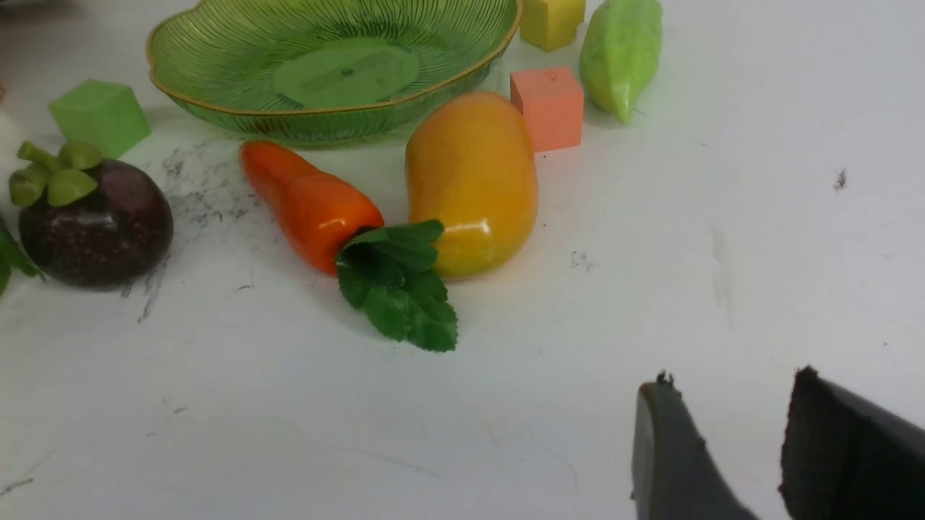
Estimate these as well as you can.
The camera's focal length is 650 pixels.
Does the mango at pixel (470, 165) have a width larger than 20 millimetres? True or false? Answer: True
